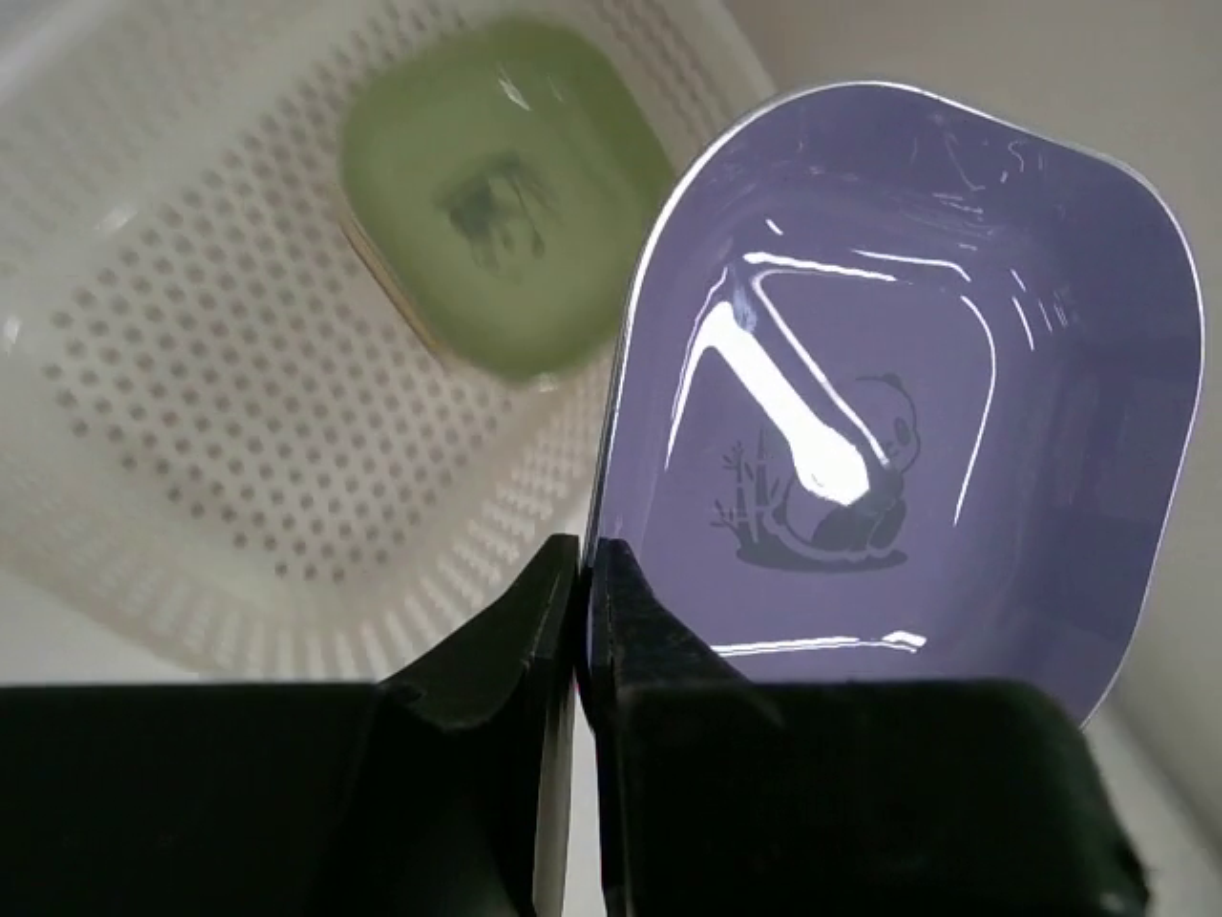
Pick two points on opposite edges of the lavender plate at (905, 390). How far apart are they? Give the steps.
True size ≈ 13.3 cm
Edges: (623, 342), (1183, 454)
Size in the image = √((1183 − 623)² + (454 − 342)²) = 571 px
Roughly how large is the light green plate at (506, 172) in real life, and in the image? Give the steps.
True size ≈ 14.3 cm
Edges: (421, 55), (599, 343)
Size in the image = √((599 − 421)² + (343 − 55)²) = 339 px
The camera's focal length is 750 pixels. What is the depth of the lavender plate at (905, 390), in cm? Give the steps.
Depth = focal length × true size ÷ size in the image = 750 × 13.3 ÷ 571 = 17.5 cm
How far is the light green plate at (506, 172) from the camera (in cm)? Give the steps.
Depth = focal length × true size ÷ size in the image = 750 × 14.3 ÷ 339 = 31.6 cm
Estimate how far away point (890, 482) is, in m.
0.178
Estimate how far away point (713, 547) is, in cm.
16.9
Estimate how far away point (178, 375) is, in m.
0.313
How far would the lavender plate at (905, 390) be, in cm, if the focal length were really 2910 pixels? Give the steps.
Depth = focal length × true size ÷ size in the image = 2910 × 13.3 ÷ 571 = 67.8 cm
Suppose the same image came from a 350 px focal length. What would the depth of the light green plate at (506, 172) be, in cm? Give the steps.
Depth = focal length × true size ÷ size in the image = 350 × 14.3 ÷ 339 = 14.8 cm
